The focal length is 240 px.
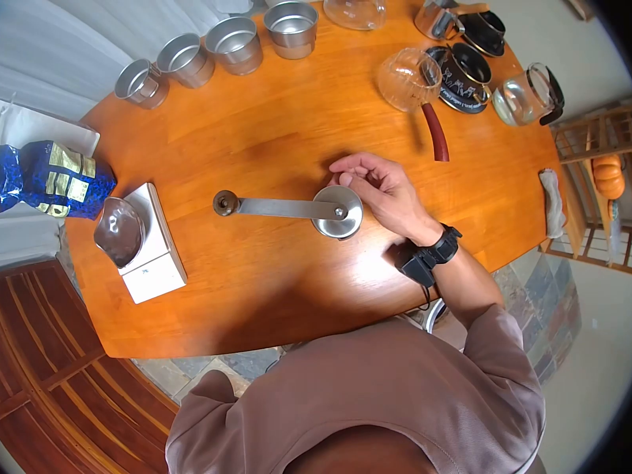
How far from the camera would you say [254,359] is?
1146 mm

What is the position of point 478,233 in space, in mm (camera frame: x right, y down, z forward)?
(280, -4, 350)

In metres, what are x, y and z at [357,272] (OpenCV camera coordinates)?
(0.063, 0.052, 0.356)

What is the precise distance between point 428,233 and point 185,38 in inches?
17.96

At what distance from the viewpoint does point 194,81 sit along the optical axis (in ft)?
1.021

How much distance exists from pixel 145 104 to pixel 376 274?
480 millimetres

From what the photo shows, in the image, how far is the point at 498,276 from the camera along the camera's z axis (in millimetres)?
1077

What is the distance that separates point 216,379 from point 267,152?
1.170 feet

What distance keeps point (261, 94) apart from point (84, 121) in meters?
0.447

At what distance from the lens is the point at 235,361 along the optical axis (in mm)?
1135

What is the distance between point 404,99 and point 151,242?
44.4 cm

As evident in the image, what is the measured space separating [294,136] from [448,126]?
261 millimetres

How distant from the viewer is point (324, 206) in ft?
0.764

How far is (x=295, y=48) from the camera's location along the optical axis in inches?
11.83

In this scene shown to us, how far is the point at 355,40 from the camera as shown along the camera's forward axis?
1.037 ft

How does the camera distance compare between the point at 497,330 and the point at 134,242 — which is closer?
the point at 497,330

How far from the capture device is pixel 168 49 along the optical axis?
0.807 feet

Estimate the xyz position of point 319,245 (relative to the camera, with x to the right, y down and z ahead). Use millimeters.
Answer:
(4, 12, 352)

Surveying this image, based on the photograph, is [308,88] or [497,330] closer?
[497,330]

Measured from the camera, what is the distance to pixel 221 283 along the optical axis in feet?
1.170
